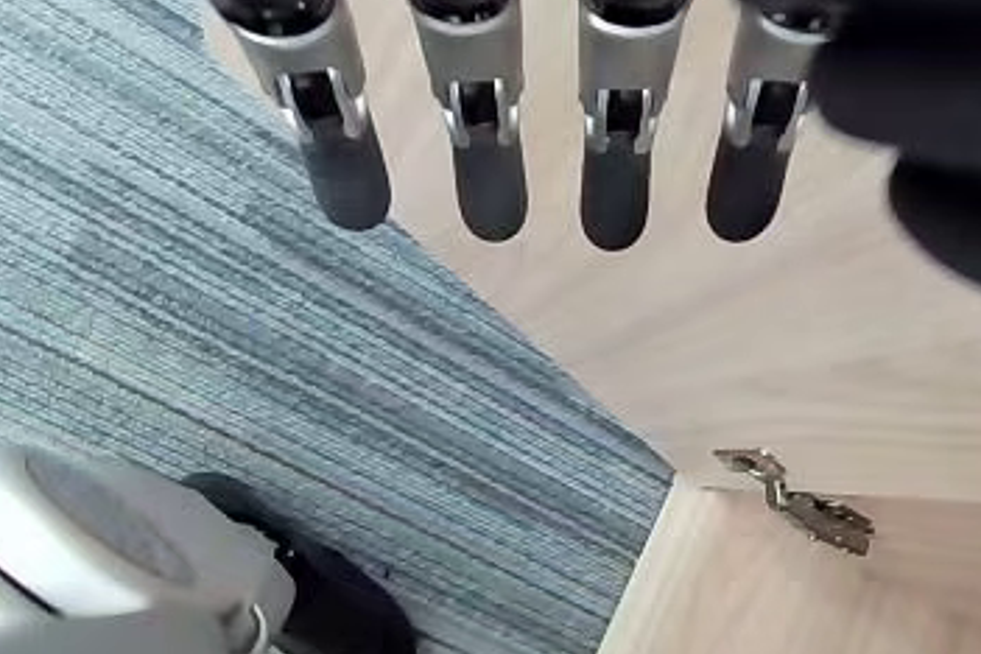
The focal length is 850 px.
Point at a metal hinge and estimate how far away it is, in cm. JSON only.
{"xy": [797, 504], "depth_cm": 49.3}
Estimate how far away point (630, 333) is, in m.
0.449
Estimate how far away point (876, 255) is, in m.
0.264
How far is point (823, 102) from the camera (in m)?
0.060
